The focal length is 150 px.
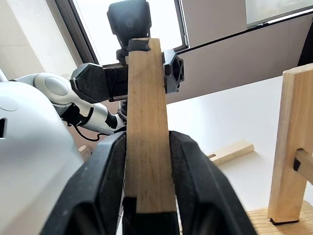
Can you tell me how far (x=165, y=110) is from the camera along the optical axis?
11.0 cm

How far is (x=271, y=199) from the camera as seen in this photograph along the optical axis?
21.1cm

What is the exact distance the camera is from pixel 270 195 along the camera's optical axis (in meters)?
0.213

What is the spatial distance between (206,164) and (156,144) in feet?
0.128

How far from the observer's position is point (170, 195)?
0.086m

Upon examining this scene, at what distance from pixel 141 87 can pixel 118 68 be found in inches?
3.13

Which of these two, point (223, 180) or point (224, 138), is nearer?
point (223, 180)

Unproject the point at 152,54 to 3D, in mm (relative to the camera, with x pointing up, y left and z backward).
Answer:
(64, 1, -133)

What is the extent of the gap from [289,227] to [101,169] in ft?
0.924

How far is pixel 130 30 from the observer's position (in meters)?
0.162

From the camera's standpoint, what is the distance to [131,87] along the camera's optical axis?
0.120 metres

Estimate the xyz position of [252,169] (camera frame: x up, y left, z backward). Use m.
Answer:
(-0.096, -0.220, -0.332)

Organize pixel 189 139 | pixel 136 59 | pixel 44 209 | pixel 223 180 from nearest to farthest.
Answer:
pixel 223 180, pixel 189 139, pixel 136 59, pixel 44 209

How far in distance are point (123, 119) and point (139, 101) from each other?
0.309 metres

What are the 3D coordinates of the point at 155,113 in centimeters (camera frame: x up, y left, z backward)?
(0.9, -0.1, -10.8)

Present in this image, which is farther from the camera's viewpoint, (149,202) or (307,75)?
(307,75)

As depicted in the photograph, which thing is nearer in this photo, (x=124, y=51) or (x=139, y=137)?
(x=139, y=137)

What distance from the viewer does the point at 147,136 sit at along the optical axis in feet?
0.328

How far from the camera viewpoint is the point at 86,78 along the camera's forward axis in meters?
0.149

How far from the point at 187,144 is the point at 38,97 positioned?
0.289m

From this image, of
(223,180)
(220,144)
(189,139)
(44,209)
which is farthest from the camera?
(220,144)

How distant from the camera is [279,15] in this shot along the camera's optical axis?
1.176 meters

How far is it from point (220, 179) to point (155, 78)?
9.1cm
